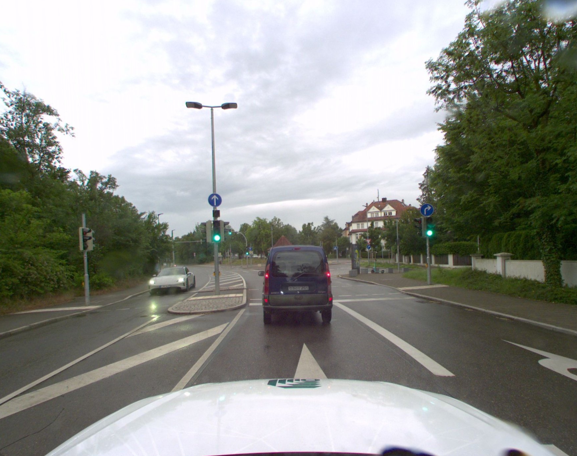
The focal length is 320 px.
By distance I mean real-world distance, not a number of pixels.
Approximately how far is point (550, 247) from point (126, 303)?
15376 mm

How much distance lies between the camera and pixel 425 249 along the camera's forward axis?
40.0 m

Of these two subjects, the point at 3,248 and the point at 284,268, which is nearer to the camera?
the point at 284,268

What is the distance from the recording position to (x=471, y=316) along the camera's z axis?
7673 millimetres

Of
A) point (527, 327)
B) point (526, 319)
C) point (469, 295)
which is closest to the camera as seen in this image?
point (527, 327)

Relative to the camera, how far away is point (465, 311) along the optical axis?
8.25 meters

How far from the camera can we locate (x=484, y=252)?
14.8 metres

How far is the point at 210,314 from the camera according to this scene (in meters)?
9.11

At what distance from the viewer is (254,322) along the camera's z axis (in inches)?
279

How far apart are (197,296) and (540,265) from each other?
12654 mm

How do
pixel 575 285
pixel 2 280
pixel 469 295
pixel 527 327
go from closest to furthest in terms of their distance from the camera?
pixel 527 327 < pixel 575 285 < pixel 469 295 < pixel 2 280

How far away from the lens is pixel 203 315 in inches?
350

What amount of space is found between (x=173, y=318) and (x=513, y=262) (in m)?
12.1

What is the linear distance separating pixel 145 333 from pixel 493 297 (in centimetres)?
1000

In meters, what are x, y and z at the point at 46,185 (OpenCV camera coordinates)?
(-18.48, -3.10, 24.99)

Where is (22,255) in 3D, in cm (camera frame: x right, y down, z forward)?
(-1132, 118, 1368)

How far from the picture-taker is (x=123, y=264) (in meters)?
23.0

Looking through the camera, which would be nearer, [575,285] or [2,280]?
[575,285]

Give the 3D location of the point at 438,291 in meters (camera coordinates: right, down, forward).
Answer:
(5.70, 2.40, 11.95)

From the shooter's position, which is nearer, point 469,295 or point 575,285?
point 575,285

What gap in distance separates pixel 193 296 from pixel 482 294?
11.3 meters

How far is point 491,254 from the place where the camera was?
553 inches

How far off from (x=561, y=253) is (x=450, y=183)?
273 inches
